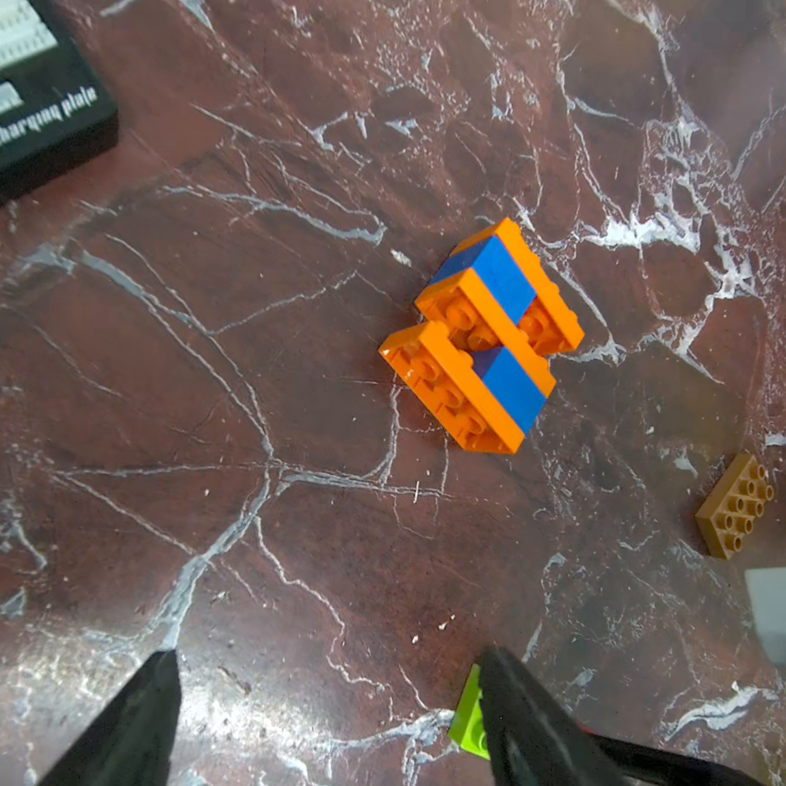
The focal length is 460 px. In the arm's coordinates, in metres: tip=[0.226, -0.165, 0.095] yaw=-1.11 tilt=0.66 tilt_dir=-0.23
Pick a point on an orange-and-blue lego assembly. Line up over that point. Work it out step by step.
Orange-and-blue lego assembly: pixel (468, 360)
Spot straight below the gripper: (225, 559)
Gap right in the picture ≈ 0.091 m
Gap up in the picture ≈ 0.070 m
Picture right, in the arm's axes = (cos(yaw), sin(yaw)) = (cos(-1.11), sin(-1.11)) = (0.445, -0.896)
Picture up, in the arm's axes = (-sin(yaw), cos(yaw)) = (0.896, 0.445)
Move = gap right × picture right + gap up × picture up = 0.091 × (0.445, -0.896) + 0.070 × (0.896, 0.445) = (0.103, -0.050) m
New position = tip + move = (0.226, -0.165) + (0.103, -0.050) = (0.329, -0.215) m
Distance to move = √(0.103² + (-0.050)²) = 0.114 m
Lined up before moving (within 0.02 m)? 0.114 ≥ 0.02, so no
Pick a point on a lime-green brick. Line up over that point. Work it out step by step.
Lime-green brick: pixel (468, 722)
Spot straight below the gripper: (225, 559)
Gap right in the picture ≈ 0.107 m
Gap up in the picture ≈ -0.080 m
Picture right, in the arm's axes = (cos(yaw), sin(yaw)) = (cos(-1.11), sin(-1.11)) = (0.445, -0.896)
Picture up, in the arm's axes = (-sin(yaw), cos(yaw)) = (0.896, 0.445)
Move = gap right × picture right + gap up × picture up = 0.107 × (0.445, -0.896) + (-0.080) × (0.896, 0.445) = (-0.024, -0.131) m
New position = tip + move = (0.226, -0.165) + (-0.024, -0.131) = (0.202, -0.296) m
Distance to move = √((-0.024)² + (-0.131)²) = 0.133 m
Lined up before moving (within 0.02 m)? 0.133 ≥ 0.02, so no
